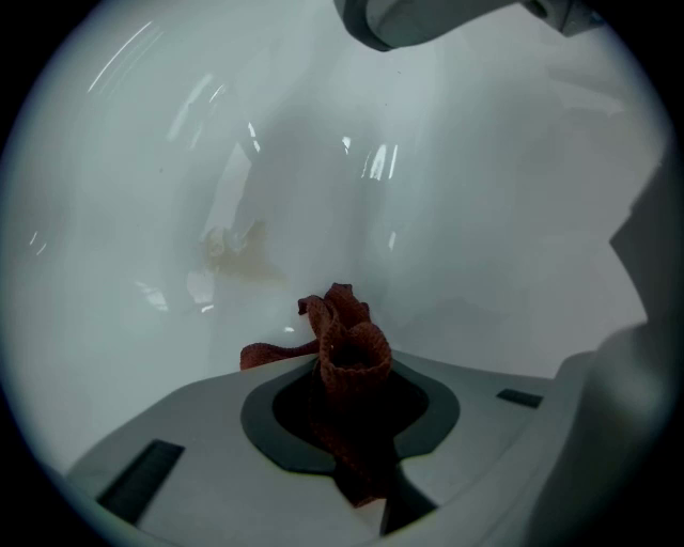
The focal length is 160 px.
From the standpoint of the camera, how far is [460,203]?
133mm

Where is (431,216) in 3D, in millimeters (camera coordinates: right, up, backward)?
(81, 51, -135)

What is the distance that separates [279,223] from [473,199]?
0.189 meters

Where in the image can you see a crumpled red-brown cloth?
(347,343)

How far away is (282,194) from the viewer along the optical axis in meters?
0.124

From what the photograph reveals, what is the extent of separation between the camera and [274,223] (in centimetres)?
12.2

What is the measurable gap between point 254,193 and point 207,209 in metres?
0.045

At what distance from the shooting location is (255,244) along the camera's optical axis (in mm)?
119

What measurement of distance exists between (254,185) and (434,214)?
0.536 ft

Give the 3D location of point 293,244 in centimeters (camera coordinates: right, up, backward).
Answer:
(-4.0, 2.1, -12.3)

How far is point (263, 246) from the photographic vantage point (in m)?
0.120

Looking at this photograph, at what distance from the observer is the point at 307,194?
127 millimetres

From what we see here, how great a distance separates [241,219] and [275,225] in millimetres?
31

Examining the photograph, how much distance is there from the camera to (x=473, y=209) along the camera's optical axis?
13.2 centimetres

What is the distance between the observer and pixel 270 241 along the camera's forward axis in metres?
0.121
